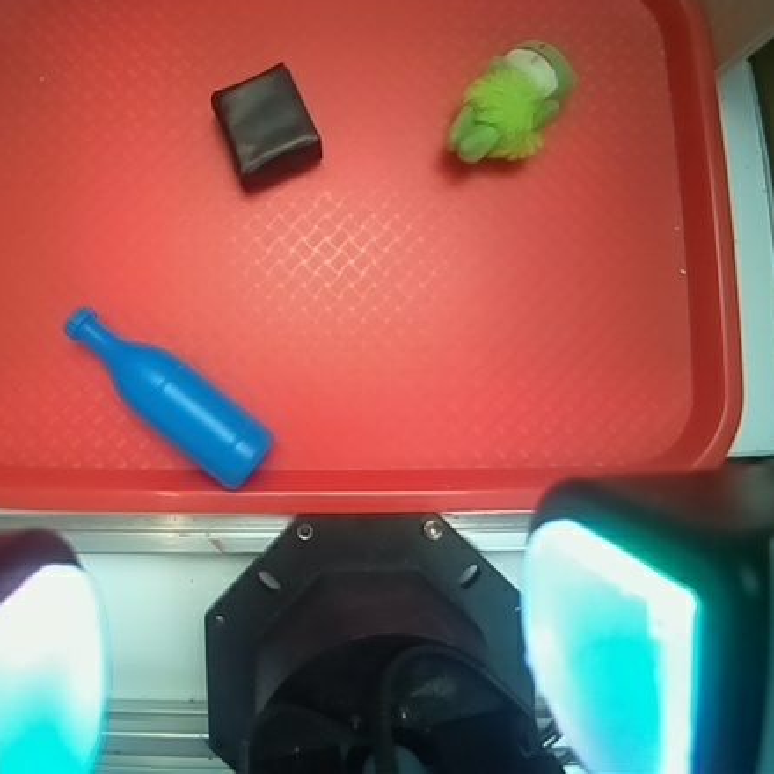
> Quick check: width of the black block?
Approximately 0.043 m
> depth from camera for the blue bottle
Approximately 0.266 m
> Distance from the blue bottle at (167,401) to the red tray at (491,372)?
Approximately 0.159 m
